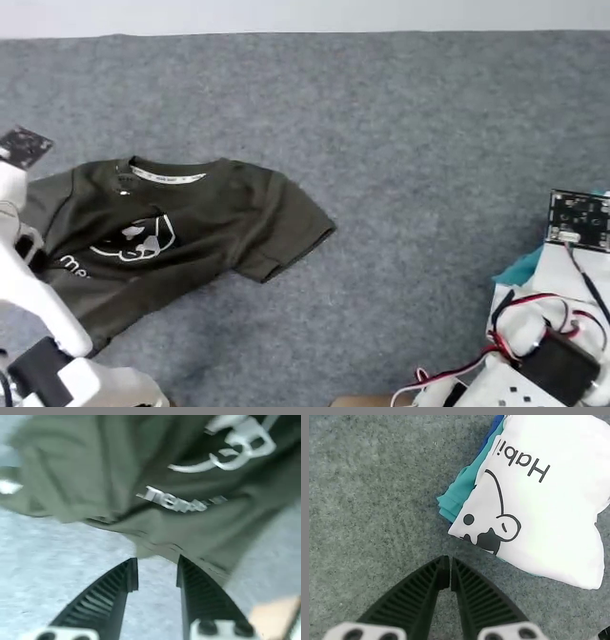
Q1. depth from camera for pixel [503, 565]
(Unit: millimetres) No need to be exact. Leave out the unit.
A1. 260

Q2. Am I right that pixel [382, 422] is closer to the camera than the white printed shirt at [544, 499], or not?
A2. no

Q3. distance camera pixel [524, 606]
(Unit: millimetres) No need to be exact. Leave out the unit.
A3. 254

Q4. How distant is the white printed shirt at [544, 499] from pixel [382, 422]? (Unit: millimetres) No need to be exact. Leave out the unit.
A4. 201

Q5. How distant is pixel [394, 501] from pixel [436, 544]? (Unit: millimetres) No need to be exact. Leave out the unit.
A5. 68

Q6. How far is pixel [599, 487] from pixel [449, 627]? (Unit: millimetres) No need to be exact. Leave out the unit.
A6. 206

Q7. Is it the case that pixel [599, 487] is closer to the camera than pixel [394, 501]?
A7. yes

